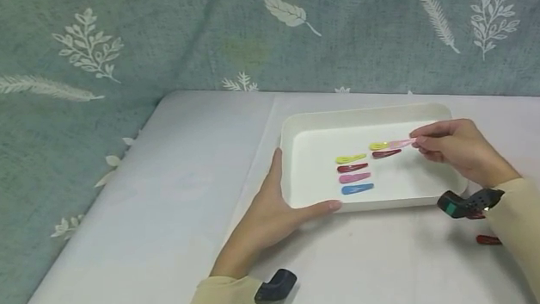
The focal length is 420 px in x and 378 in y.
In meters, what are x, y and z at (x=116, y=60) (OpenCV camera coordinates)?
(-0.219, -0.154, 0.705)

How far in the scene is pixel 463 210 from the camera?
1.494 ft

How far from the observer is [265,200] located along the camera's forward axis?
22.66 inches

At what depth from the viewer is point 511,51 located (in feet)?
1.884

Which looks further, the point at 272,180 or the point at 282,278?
the point at 272,180

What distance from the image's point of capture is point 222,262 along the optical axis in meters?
0.528

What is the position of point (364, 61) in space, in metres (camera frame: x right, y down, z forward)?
(0.152, -0.168, 0.682)

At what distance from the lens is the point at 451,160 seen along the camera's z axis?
493mm

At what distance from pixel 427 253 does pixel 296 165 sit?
0.818 ft

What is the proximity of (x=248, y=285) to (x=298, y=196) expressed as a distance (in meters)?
0.158

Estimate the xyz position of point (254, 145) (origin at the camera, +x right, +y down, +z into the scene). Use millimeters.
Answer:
(-22, -13, 726)

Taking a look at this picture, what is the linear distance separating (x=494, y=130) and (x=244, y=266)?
0.411 meters

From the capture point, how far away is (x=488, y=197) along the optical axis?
0.441 meters

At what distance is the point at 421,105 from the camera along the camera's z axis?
0.644m

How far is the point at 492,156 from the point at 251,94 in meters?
0.483

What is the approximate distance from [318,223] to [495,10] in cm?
42.8

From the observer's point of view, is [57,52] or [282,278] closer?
[282,278]

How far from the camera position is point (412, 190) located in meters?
0.575

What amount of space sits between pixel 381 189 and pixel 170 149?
1.198 ft

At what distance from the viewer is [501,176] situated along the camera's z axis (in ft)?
1.467
